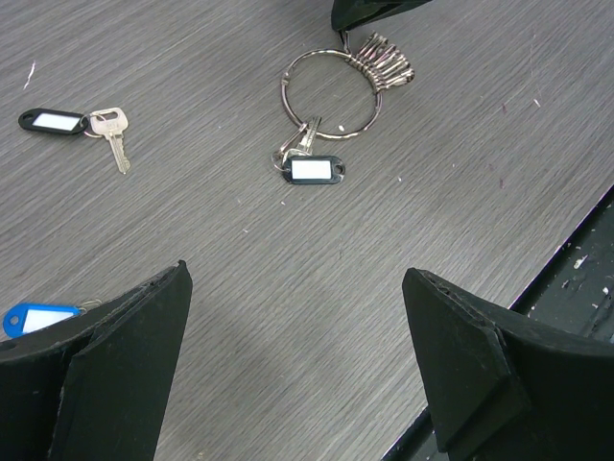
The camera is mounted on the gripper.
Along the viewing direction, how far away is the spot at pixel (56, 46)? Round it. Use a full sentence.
The camera depth at the spot at pixel (56, 46) is 11 in.

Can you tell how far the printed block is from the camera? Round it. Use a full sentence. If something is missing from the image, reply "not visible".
not visible

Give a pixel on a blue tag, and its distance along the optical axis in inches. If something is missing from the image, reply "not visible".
(34, 317), 9 in

